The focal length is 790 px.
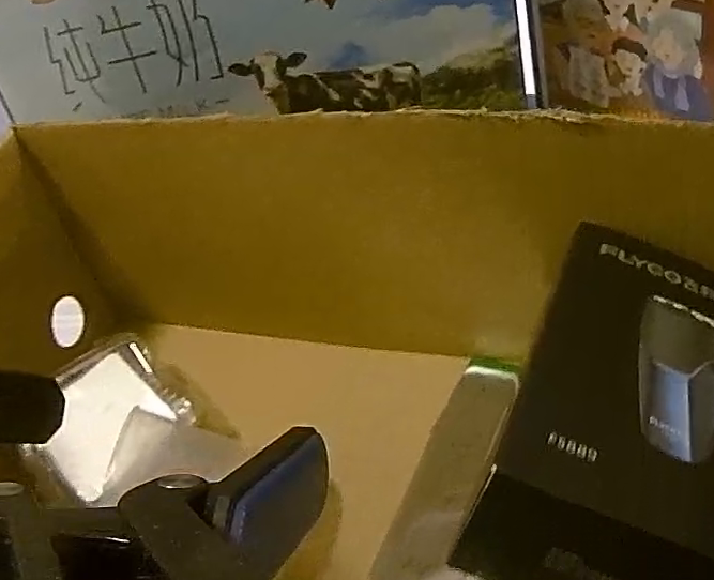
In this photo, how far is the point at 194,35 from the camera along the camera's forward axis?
1.177 feet

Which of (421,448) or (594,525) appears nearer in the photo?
(594,525)

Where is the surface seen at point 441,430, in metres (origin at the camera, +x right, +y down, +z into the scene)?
(0.032, 0.054, 0.307)

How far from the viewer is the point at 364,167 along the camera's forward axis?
0.939 ft

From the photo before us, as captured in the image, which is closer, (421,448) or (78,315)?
(421,448)

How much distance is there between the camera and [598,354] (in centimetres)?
21.2

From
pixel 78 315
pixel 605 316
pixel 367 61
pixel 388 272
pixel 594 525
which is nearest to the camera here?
pixel 594 525

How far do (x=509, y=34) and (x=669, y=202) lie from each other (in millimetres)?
139

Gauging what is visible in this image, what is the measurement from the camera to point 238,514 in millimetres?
100

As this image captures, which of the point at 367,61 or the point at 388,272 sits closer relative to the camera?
the point at 388,272

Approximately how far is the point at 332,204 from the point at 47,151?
14.1cm

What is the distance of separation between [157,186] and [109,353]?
0.079m

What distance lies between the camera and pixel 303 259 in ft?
1.101

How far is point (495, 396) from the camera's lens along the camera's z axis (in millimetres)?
319

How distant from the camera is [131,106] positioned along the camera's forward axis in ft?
1.274

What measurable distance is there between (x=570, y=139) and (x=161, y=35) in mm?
211

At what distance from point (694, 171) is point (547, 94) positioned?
0.207 metres

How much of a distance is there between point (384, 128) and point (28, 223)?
0.185 m

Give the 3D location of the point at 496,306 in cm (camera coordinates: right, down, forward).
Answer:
(5.5, 0.7, 31.6)

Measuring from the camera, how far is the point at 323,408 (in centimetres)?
35.0

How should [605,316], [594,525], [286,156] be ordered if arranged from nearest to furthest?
[594,525] < [605,316] < [286,156]

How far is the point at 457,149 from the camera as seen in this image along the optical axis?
266 mm

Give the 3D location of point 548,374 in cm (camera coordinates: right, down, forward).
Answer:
(4.9, 2.2, 20.3)
